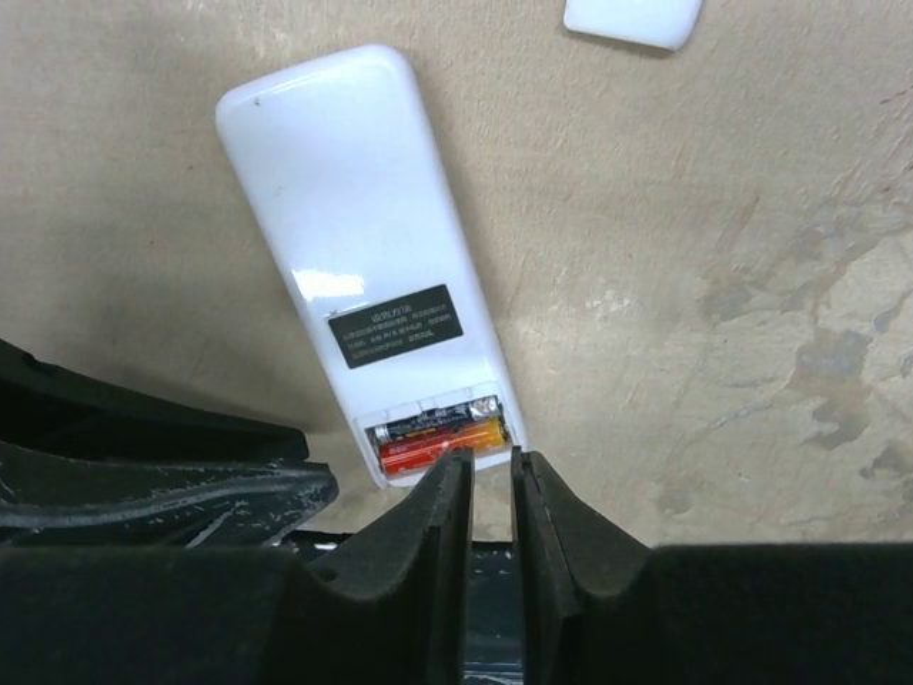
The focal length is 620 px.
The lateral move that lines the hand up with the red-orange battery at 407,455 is 2.9 cm to the left.
